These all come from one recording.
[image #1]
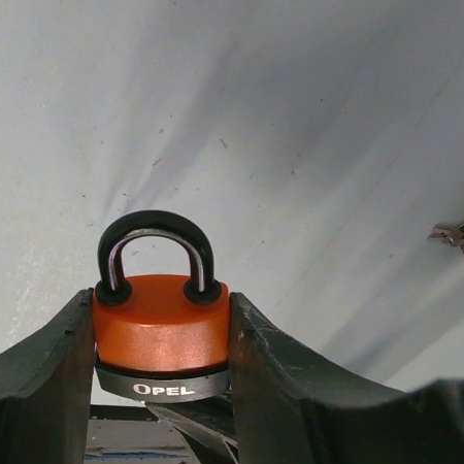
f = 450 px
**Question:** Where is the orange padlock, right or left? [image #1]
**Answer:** left

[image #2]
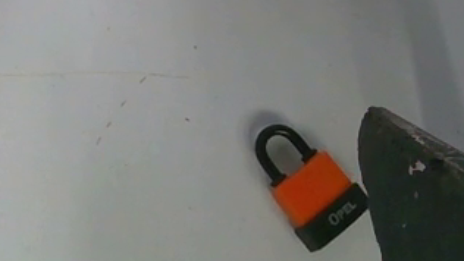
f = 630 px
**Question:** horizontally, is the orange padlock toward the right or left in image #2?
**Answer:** right

